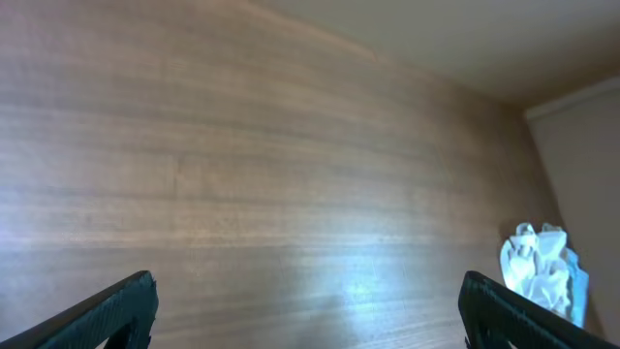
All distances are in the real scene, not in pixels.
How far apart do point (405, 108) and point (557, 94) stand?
1.787ft

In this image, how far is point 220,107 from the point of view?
0.411 meters

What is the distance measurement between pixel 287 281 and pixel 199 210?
5.25 inches

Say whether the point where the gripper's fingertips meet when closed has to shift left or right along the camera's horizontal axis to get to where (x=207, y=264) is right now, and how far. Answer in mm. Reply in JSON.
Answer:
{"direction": "left", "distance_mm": 110}

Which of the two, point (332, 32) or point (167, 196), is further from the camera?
point (332, 32)

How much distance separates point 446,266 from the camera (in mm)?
530

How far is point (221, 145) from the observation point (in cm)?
39.3

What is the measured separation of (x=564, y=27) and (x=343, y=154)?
522 mm

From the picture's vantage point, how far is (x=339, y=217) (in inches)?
17.69

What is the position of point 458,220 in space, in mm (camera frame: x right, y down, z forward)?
(279, 85, 590)

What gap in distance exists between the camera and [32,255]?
0.268 meters

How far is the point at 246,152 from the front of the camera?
1.341ft

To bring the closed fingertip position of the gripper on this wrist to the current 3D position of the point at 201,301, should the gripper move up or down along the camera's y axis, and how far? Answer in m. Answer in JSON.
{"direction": "down", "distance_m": 0.096}

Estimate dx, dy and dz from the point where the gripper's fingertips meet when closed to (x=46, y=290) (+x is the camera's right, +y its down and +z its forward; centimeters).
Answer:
(-22.4, 6.4, 17.0)

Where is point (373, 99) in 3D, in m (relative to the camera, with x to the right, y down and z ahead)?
(0.116, -0.140, 0.581)

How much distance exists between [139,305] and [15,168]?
0.977ft

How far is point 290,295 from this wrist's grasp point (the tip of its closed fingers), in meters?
0.300

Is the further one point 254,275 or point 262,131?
point 262,131

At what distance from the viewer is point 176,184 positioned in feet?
1.147

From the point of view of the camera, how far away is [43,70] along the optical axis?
320 millimetres

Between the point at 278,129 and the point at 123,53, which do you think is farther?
the point at 278,129

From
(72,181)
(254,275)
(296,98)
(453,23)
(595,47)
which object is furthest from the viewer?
(595,47)

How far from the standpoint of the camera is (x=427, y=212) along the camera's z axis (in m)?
0.551

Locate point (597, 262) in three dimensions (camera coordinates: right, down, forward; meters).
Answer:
(0.705, 0.214, 0.766)

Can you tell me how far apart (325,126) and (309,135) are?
0.036m

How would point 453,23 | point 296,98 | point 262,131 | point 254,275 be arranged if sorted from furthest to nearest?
point 453,23
point 296,98
point 262,131
point 254,275

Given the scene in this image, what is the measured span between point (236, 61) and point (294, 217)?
0.778 ft
